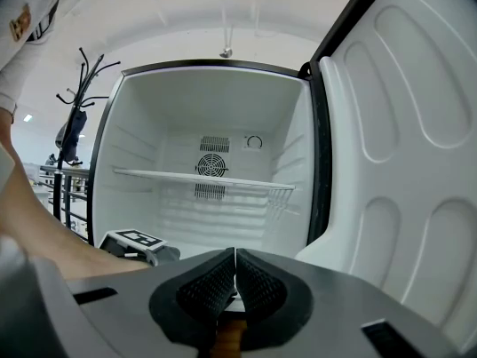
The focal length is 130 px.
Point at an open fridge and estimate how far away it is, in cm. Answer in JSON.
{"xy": [207, 202], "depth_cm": 39.4}
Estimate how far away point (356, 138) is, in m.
0.111
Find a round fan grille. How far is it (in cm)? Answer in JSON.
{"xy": [210, 163], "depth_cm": 40.9}
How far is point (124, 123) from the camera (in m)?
0.243
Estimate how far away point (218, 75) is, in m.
0.224
